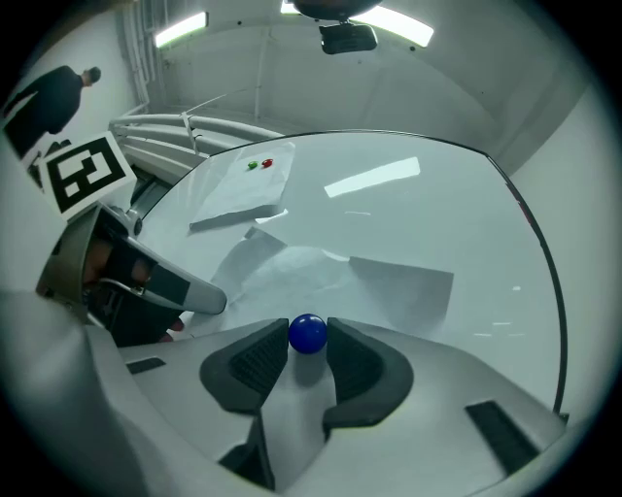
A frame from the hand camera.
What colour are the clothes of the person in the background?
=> Black or very dark
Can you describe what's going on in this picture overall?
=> A gripper with two dark jaws is at a glossy table, with a small ball between its fingertips and white sheets lying beyond it. Another gripper-like device with a black-and-white square marker is on the left, and a person in dark clothing stands in the background. Bright ceiling lights shine overhead and the fisheye lens curves the whole room.
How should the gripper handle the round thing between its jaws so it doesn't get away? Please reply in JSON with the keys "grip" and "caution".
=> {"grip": "Close both jaws evenly around the middle of the ball with gentle, steady pressure", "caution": "It is smooth and round, so it could slip out or roll off if squeezed off-centre or released too soon"}
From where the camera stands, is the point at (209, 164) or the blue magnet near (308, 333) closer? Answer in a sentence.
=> The closer one is the blue magnet near (308, 333).
